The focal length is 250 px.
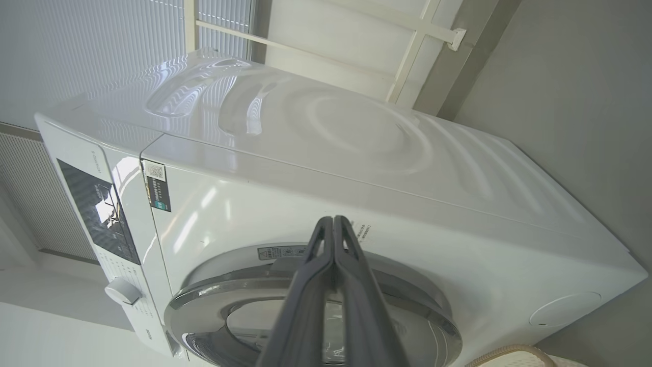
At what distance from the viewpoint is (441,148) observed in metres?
0.392

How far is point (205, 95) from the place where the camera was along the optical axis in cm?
34.4

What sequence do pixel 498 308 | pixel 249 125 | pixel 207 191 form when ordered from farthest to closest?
pixel 498 308, pixel 249 125, pixel 207 191

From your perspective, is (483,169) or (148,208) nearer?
(148,208)

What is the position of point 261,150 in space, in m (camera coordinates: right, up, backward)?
(-0.068, 0.034, -0.276)

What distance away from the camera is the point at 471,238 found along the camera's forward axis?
0.865 feet

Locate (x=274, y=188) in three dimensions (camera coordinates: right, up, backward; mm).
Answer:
(-47, -6, -243)

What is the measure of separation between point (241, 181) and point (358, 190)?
0.387ft

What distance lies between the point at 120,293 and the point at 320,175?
372 mm

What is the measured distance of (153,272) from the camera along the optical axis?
364 mm

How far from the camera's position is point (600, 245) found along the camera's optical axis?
29.9 cm

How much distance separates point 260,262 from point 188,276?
0.138 metres

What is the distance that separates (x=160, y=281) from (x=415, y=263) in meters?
0.369

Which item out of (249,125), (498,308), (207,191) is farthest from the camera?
(498,308)

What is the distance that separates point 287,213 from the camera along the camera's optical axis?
262 millimetres

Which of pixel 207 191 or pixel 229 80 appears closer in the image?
pixel 207 191

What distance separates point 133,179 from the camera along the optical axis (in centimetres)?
25.1

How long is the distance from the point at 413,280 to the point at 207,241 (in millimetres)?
250

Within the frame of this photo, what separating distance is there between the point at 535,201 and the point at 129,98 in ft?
1.758

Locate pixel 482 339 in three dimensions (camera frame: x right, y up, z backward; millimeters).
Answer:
(282, -280, -439)

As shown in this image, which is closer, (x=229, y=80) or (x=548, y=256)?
(x=548, y=256)

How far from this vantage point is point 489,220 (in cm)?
28.3

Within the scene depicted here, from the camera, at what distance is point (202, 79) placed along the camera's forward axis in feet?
1.232
